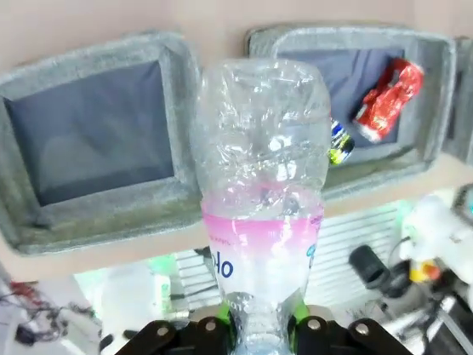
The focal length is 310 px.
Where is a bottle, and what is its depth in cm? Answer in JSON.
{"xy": [262, 135], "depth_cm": 9.2}
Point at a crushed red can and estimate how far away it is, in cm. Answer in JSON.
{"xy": [401, 80], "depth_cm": 36.4}
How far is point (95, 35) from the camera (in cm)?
28.7
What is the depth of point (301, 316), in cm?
11.3
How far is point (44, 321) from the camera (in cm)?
164.4
